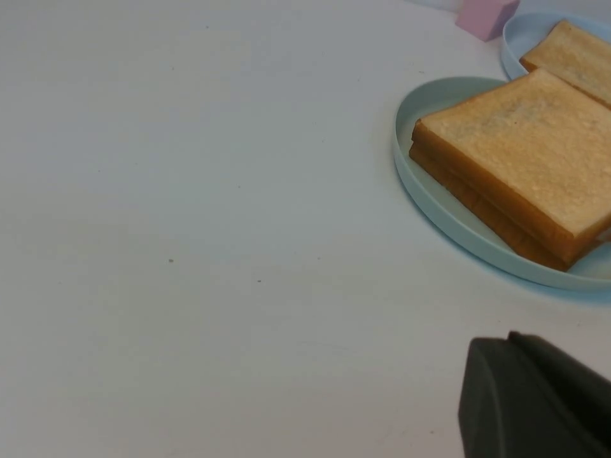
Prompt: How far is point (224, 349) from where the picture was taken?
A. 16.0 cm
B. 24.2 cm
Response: B. 24.2 cm

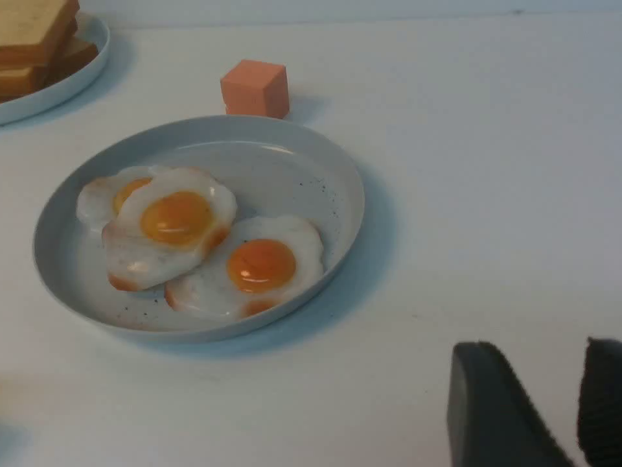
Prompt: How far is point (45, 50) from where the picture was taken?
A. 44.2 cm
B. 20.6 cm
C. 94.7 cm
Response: A. 44.2 cm

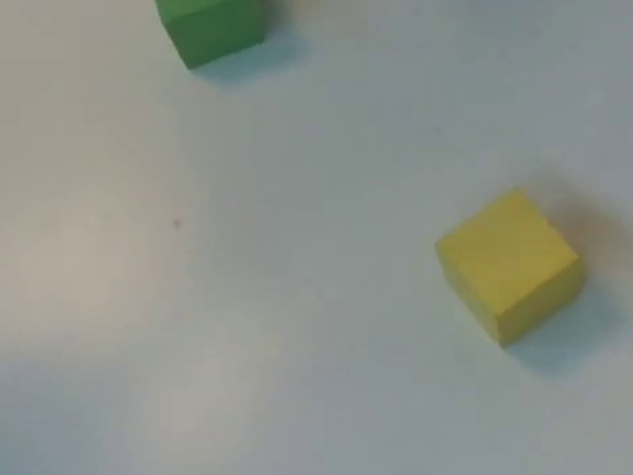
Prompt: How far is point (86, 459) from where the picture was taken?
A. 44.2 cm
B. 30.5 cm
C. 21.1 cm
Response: A. 44.2 cm

